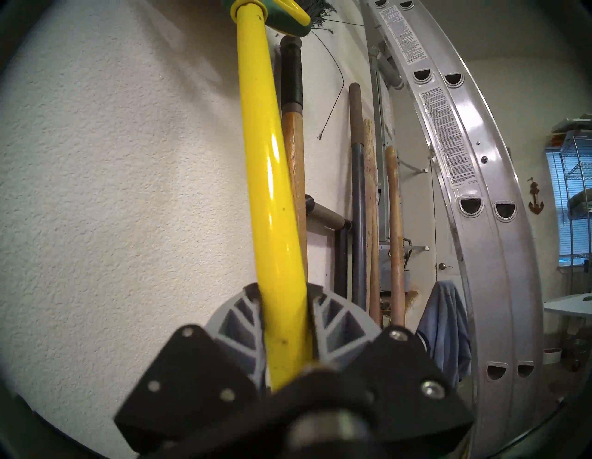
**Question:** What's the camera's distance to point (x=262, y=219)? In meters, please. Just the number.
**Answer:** 0.12

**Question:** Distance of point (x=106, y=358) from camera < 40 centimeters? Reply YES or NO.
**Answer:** YES

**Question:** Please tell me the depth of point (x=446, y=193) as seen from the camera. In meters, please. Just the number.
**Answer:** 0.39

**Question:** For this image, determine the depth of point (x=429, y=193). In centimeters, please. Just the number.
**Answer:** 252

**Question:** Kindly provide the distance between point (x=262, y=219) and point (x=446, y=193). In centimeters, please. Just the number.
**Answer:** 41

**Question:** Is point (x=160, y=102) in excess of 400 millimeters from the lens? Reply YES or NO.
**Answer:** NO

